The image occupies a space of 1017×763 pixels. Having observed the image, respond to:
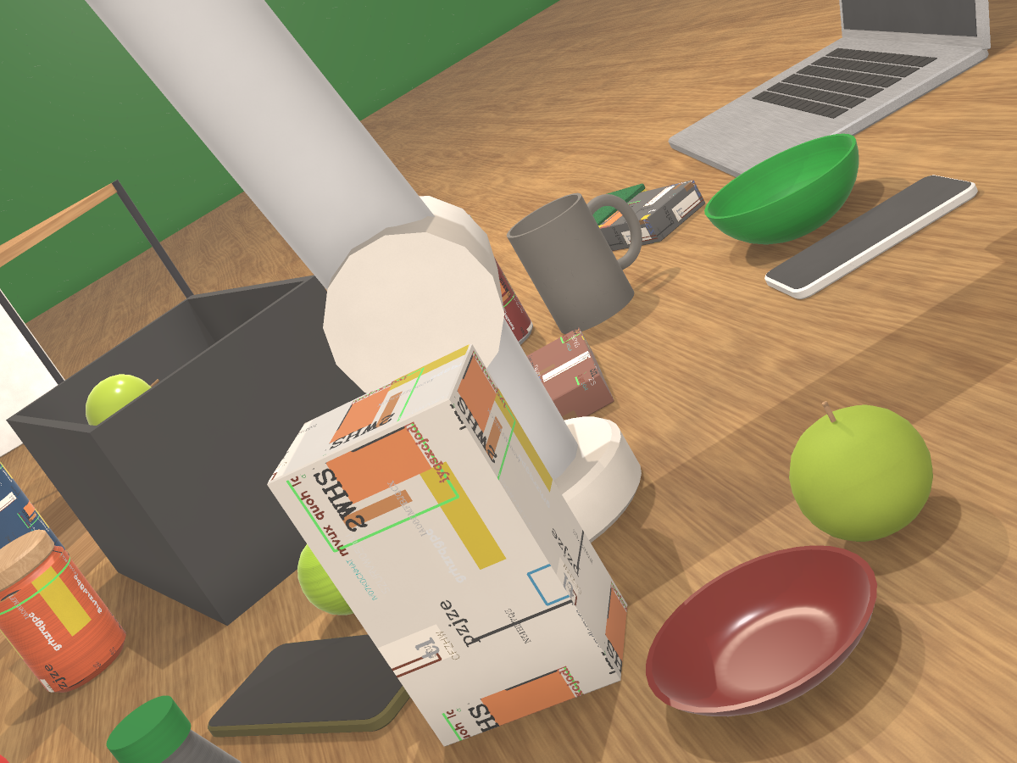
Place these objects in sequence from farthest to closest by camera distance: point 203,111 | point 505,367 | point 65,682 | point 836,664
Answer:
point 65,682 → point 505,367 → point 203,111 → point 836,664

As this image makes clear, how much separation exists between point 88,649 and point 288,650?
23.6cm

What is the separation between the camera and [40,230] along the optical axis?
131.2 centimetres

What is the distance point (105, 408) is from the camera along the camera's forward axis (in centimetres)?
109.9

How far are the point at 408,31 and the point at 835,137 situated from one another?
10.431 feet

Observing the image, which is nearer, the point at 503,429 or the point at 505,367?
the point at 503,429

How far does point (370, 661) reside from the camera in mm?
760

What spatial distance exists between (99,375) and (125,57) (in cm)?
295.0

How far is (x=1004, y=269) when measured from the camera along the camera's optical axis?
0.800 meters

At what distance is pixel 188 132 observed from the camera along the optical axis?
396.7cm

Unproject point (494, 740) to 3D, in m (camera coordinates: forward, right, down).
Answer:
(0.637, -0.007, 0.172)

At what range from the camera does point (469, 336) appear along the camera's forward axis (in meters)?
0.728

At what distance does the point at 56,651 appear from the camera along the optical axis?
0.980 meters

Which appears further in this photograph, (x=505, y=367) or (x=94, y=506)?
(x=94, y=506)

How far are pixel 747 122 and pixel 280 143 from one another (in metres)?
0.813

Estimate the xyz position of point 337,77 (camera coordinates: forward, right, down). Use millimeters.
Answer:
(4045, -520, -925)

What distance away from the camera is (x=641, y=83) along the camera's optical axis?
2.046m
